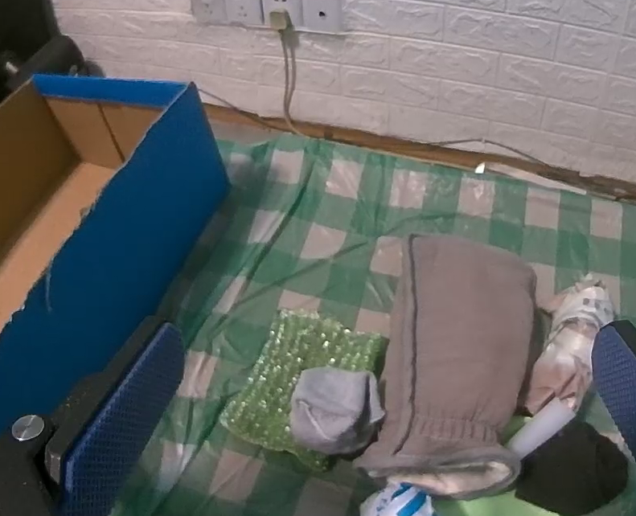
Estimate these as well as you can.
Compared with the spot at 607,280, is the spot at 345,181 farther from the camera?

yes

distance from camera to the spot at 491,263 in centimetres?

around 35.5 centimetres

The spot at 277,411 vs the spot at 246,102, which is nearer the lens?

the spot at 277,411

Is the spot at 545,431 in excess of 20 centimetres from the lens?

yes

What's the distance from my viewpoint to the spot at 355,215 in centimetres?

around 42.0 centimetres

